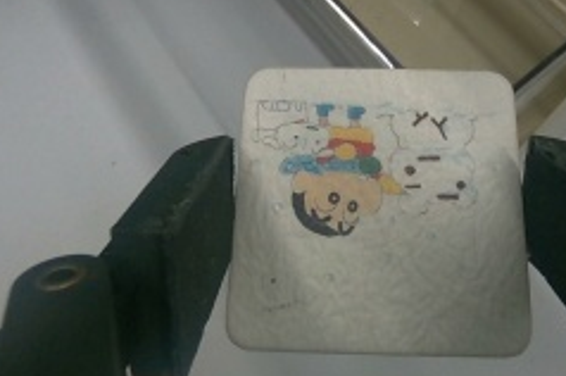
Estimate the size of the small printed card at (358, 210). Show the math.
Physical size ≈ 4.8 cm
Opposite edges: (238, 207), (521, 215)
Size in the image = √((521 − 238)² + (215 − 207)²) = 283 px
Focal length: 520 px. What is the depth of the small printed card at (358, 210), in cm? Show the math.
Depth = focal length × physical size ÷ size in the image = 520 × 4.8 ÷ 283 = 8.8 cm
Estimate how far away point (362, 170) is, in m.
0.089
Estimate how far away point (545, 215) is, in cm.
8.3
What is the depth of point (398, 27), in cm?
26.1
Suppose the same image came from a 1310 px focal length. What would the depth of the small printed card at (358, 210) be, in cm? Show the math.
Depth = focal length × physical size ÷ size in the image = 1310 × 4.8 ÷ 283 = 22.2 cm
